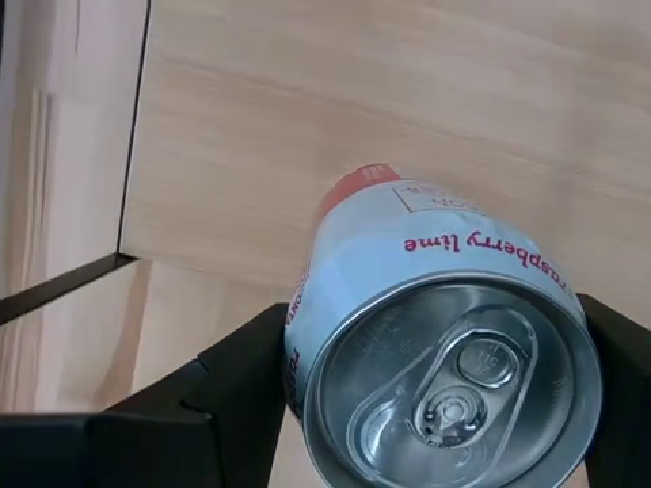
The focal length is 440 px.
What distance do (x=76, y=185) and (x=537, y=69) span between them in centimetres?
24.2

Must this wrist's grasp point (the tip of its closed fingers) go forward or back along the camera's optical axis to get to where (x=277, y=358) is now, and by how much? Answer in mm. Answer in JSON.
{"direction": "back", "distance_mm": 21}

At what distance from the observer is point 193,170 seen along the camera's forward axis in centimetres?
19.9

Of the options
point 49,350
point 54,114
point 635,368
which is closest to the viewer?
point 635,368

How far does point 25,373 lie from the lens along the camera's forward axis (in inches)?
11.18

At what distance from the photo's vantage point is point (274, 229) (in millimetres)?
201

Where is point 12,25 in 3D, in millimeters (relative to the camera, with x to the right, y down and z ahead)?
(-161, -113, 240)

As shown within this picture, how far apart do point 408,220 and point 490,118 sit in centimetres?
12.4

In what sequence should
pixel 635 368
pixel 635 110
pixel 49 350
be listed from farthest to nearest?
pixel 49 350
pixel 635 110
pixel 635 368

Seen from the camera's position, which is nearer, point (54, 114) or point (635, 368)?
point (635, 368)

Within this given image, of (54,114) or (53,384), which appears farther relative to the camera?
(53,384)

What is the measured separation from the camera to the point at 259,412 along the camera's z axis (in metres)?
0.080

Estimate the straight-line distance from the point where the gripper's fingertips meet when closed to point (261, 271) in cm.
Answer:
10.9

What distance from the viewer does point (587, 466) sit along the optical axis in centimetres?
7.4

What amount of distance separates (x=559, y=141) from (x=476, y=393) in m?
0.146

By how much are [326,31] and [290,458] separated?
24.5 centimetres

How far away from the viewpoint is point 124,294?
10.45 inches

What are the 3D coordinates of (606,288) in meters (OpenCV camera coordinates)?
(0.129, 0.020, 0.191)

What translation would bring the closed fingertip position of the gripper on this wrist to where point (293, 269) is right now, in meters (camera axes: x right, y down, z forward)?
(-0.033, -0.008, 0.096)

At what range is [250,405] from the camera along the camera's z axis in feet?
0.248

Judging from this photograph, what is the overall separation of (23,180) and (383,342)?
0.853 ft

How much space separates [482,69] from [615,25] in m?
0.056

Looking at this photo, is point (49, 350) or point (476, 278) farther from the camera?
point (49, 350)

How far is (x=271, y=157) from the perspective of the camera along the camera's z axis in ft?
0.638

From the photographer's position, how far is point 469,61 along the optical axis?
17.8 centimetres

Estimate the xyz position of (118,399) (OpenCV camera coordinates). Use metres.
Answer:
(-0.128, 0.097, 0.281)

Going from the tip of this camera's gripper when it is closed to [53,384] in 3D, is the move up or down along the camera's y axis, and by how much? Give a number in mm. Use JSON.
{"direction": "down", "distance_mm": 67}
